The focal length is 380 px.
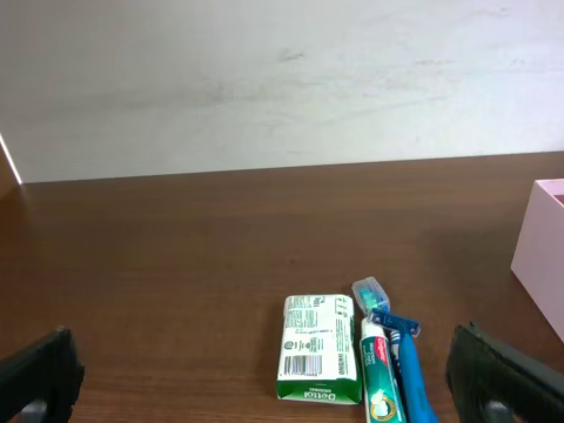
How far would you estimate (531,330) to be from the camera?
30.7 cm

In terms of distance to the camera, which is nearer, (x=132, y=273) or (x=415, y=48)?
(x=132, y=273)

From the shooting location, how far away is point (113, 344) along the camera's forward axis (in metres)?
0.327

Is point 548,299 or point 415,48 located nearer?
point 548,299

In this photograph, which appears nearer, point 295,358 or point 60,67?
point 295,358

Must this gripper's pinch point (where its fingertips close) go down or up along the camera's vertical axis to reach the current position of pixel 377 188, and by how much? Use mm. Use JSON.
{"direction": "up", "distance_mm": 66}

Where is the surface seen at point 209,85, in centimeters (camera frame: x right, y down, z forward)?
(-10.9, -19.0, 57.0)

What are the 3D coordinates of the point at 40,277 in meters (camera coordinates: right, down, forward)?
(-0.276, 0.076, 0.421)

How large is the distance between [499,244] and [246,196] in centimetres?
32.0

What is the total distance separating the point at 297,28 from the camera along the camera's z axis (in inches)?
20.65

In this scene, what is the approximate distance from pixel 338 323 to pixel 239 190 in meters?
0.321

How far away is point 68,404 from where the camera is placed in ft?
0.289

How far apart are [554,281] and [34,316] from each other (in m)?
0.463

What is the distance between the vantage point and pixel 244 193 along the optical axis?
0.559m

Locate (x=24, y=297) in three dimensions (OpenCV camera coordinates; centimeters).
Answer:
(-27.5, 9.2, 39.2)

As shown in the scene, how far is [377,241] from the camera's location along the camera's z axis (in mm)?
428

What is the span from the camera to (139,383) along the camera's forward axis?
0.290 meters

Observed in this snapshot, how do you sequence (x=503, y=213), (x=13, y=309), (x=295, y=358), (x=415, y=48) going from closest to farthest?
(x=295, y=358) → (x=13, y=309) → (x=503, y=213) → (x=415, y=48)

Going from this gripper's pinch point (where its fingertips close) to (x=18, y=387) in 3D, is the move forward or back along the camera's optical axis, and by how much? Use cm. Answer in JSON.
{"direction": "back", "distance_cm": 2.5}

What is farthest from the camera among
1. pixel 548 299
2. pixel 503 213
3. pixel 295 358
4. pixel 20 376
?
pixel 503 213

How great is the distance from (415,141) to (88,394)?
1.743 ft

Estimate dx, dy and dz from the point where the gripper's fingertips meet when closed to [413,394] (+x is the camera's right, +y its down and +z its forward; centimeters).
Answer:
(8.9, 8.4, 15.2)

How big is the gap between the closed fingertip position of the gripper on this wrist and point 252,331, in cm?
24.5

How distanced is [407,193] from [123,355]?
1.285 feet

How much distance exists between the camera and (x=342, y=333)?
28.1 centimetres

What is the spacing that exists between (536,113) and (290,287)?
45.9cm

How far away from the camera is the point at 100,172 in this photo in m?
0.655
